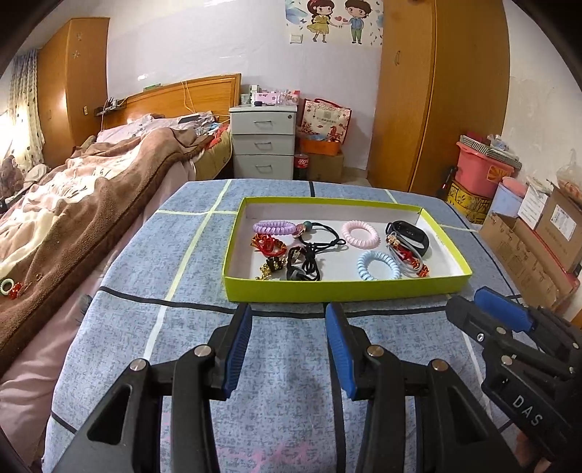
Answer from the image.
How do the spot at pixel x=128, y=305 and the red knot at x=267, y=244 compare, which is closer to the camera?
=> spot at pixel x=128, y=305
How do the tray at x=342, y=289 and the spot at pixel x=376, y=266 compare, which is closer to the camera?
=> tray at x=342, y=289
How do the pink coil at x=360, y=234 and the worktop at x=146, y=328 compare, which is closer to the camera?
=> worktop
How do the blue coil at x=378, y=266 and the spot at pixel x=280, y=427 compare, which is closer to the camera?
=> spot at pixel x=280, y=427
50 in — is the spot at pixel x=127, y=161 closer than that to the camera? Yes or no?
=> Yes.
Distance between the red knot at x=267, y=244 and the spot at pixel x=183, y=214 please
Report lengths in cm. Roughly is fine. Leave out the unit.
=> 16
